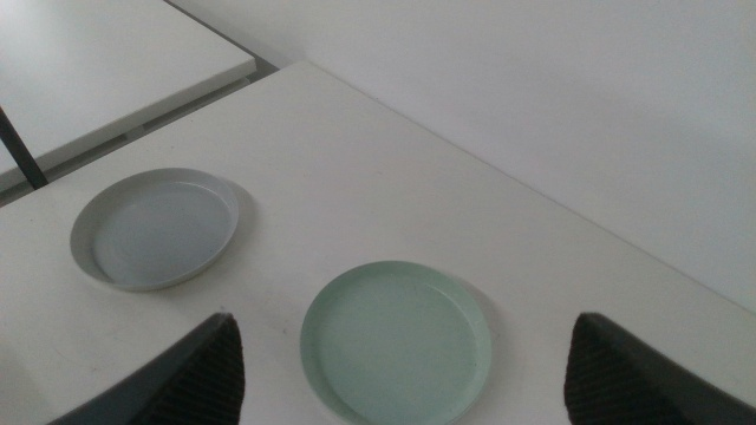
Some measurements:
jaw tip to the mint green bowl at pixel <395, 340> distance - 0.428 m
